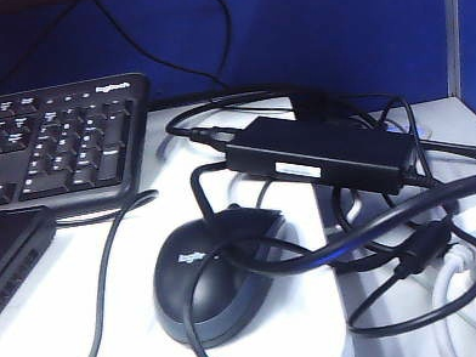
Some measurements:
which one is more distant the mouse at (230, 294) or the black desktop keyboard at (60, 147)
The black desktop keyboard

